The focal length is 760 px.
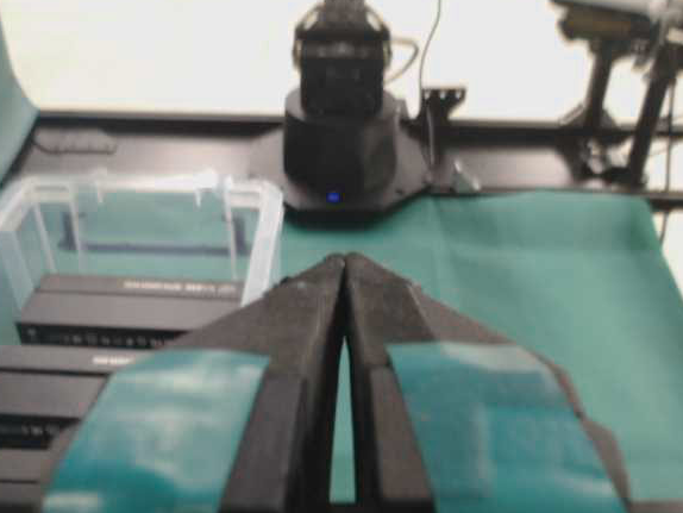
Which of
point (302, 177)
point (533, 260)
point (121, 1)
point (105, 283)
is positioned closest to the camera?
point (105, 283)

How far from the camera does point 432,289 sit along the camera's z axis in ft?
2.328

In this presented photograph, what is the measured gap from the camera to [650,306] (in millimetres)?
700

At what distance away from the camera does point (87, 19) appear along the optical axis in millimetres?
3109

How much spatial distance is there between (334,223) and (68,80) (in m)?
2.135

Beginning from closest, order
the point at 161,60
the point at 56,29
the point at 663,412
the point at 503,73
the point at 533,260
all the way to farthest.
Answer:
the point at 663,412 → the point at 533,260 → the point at 503,73 → the point at 161,60 → the point at 56,29

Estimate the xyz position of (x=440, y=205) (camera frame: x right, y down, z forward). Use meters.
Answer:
(0.107, -0.055, 0.817)

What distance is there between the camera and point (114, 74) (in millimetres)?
2666

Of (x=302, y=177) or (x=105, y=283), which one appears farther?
(x=302, y=177)

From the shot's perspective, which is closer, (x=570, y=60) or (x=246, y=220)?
(x=246, y=220)

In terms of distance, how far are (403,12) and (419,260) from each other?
2.254 m

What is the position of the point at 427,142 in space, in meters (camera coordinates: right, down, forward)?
(0.105, -0.139, 0.919)

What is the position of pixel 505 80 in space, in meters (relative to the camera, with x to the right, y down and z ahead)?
(0.533, -0.574, 2.467)

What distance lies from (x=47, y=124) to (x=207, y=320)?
0.584 m

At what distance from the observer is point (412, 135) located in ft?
3.053

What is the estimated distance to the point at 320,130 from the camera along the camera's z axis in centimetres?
77.1

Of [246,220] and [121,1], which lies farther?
[121,1]

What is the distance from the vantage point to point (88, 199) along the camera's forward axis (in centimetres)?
53.9

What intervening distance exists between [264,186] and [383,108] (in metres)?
0.297

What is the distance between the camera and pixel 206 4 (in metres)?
3.304

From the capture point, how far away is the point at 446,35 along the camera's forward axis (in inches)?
110.31

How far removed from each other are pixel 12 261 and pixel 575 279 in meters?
0.501

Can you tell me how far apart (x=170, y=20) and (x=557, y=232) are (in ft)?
8.824
